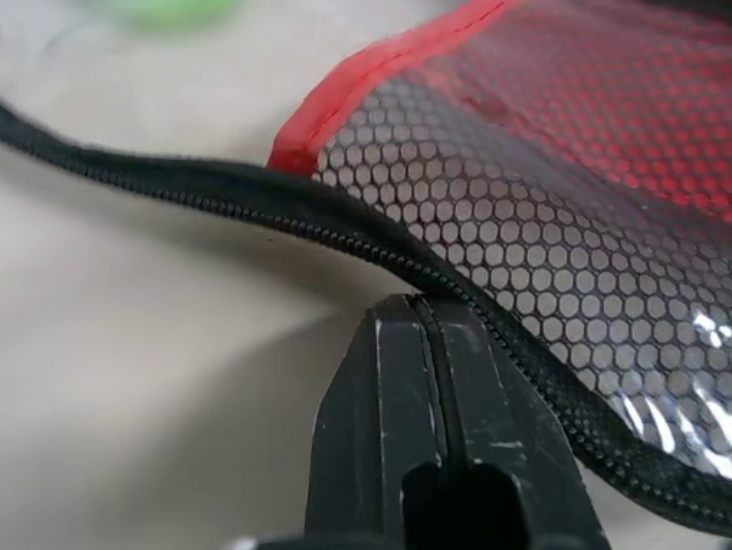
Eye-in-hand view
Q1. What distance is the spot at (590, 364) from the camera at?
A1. ~3.7 inches.

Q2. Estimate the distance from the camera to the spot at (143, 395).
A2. ~3.9 inches.

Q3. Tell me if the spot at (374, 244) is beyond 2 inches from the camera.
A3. Yes.

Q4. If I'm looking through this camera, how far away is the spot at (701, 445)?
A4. ~3.5 inches.

